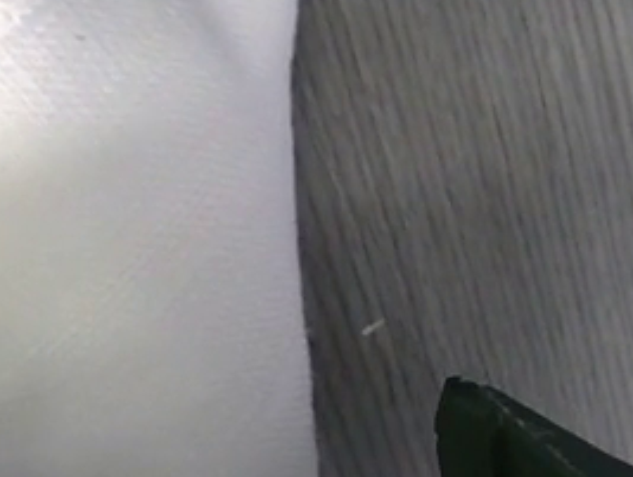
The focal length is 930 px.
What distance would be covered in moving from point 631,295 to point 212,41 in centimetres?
8.5

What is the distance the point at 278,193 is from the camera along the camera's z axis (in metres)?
0.123

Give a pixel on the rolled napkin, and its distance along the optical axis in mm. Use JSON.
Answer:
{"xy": [79, 202], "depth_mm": 109}

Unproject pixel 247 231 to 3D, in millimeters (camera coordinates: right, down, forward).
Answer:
(-9, -1, 118)

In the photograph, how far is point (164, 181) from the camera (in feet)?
0.367

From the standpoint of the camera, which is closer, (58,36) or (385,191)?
(58,36)

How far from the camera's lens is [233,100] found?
0.381 feet

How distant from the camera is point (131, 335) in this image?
0.112 metres

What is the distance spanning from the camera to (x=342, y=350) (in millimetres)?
153

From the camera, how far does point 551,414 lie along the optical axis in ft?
0.530

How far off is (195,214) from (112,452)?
1.24 inches

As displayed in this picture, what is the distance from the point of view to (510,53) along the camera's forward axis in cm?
14.7

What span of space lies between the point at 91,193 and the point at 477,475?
7.2 cm

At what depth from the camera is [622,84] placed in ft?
0.496

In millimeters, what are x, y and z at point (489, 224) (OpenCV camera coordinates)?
(27, -2, 153)

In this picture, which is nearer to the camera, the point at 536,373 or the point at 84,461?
the point at 84,461

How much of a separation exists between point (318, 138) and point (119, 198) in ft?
0.142

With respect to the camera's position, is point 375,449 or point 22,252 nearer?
point 22,252
